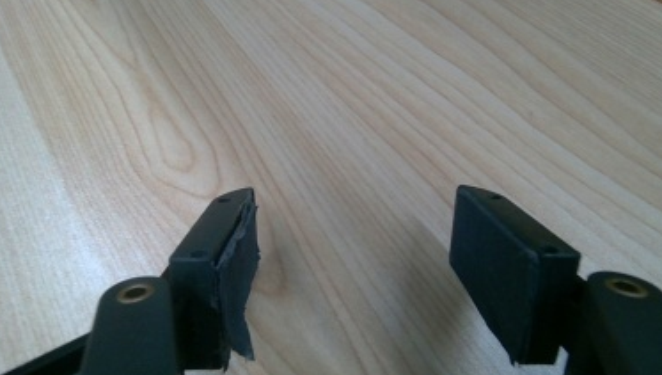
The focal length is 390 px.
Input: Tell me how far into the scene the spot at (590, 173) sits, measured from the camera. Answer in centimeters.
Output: 12.4 cm.
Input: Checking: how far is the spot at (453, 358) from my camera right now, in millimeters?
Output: 97 mm.
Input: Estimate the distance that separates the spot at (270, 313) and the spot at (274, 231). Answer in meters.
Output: 0.023 m.
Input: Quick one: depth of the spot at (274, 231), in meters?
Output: 0.112 m.
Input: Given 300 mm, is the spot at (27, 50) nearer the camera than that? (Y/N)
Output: Y.
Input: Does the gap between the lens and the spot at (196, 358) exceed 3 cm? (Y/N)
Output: Y.
